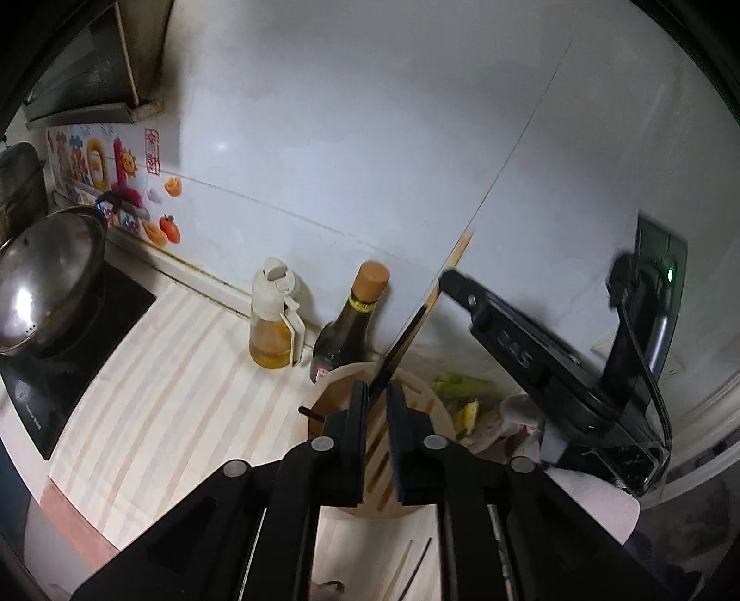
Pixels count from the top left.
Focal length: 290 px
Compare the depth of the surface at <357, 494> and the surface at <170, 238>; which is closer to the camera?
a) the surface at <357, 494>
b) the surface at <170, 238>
a
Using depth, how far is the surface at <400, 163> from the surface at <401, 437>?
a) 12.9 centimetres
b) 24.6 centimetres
b
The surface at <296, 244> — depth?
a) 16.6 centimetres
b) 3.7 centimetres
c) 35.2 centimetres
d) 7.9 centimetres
c
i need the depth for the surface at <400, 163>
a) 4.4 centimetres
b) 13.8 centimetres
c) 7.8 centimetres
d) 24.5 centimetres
d
